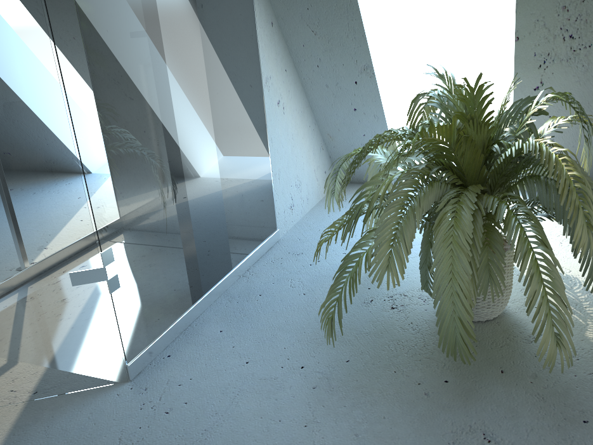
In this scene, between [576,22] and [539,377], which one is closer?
[539,377]

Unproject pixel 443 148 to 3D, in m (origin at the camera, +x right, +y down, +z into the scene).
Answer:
(0.47, -0.24, 1.80)

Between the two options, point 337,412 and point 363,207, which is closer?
point 337,412

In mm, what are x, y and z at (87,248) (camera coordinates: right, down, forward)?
(-625, 78, 1689)

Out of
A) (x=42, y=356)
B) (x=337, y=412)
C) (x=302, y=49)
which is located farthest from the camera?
(x=302, y=49)

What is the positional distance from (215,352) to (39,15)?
118 cm

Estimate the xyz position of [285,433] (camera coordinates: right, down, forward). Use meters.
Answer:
(-0.03, 0.59, 1.57)

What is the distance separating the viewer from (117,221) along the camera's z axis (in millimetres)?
1763

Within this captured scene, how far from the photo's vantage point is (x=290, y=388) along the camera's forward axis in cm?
176

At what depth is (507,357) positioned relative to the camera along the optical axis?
1.82m

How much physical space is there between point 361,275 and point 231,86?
0.98 m

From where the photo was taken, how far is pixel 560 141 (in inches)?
116

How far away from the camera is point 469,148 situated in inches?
70.5

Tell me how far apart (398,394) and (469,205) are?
604mm

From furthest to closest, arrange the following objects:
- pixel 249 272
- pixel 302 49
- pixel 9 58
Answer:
pixel 302 49 > pixel 249 272 > pixel 9 58

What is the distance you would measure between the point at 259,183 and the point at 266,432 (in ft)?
4.39

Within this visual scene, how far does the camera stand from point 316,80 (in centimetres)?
302

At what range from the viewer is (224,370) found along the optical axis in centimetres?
188

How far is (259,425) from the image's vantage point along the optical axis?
1612mm

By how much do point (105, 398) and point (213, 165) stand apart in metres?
0.97

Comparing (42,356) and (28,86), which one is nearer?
(28,86)

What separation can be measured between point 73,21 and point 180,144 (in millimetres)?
598

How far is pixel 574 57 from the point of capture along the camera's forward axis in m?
2.48
